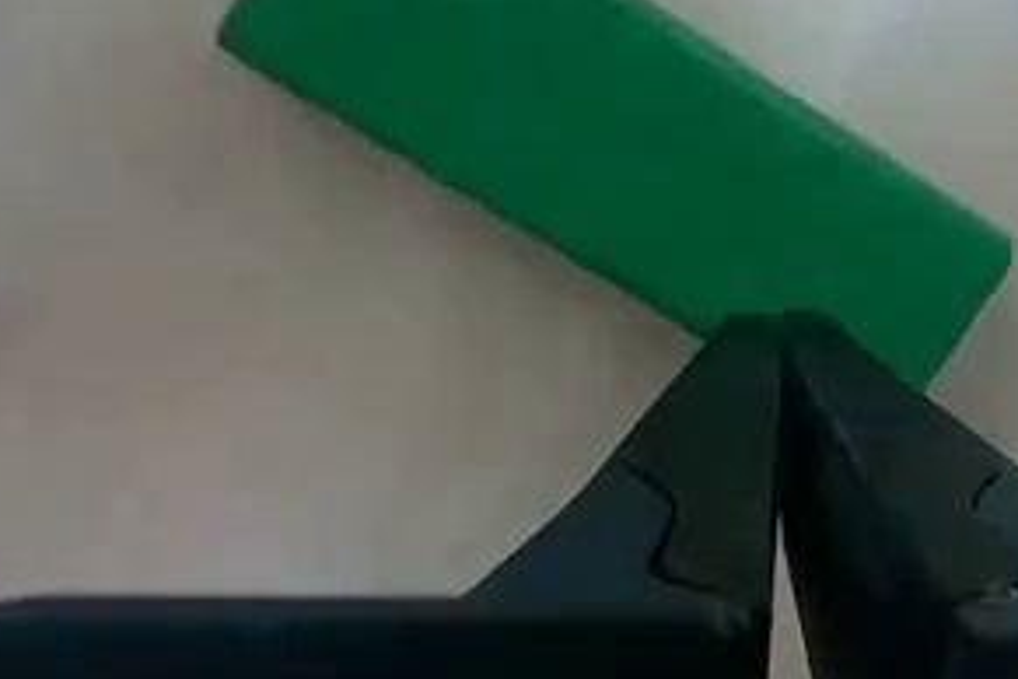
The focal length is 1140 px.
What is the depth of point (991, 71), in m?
0.115
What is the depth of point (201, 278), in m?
0.105
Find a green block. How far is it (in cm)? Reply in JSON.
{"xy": [599, 124], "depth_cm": 9.7}
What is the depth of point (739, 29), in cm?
11.1
